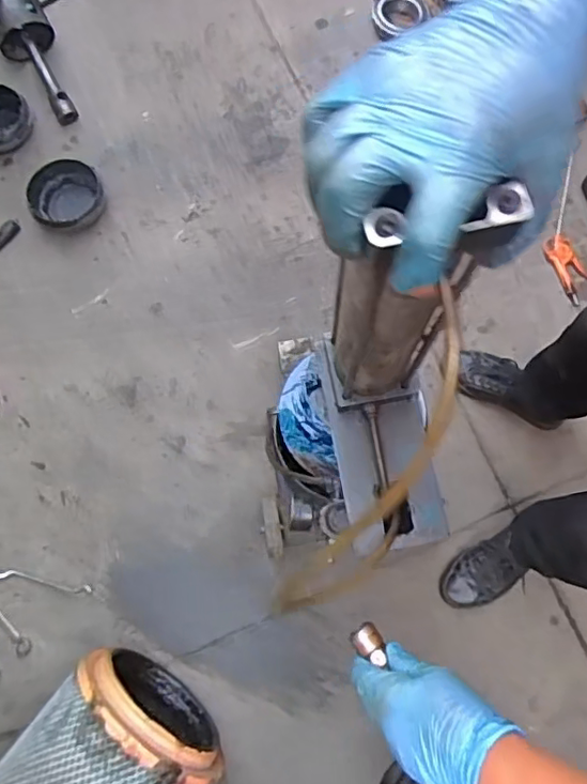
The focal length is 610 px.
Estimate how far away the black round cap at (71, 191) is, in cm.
135.9
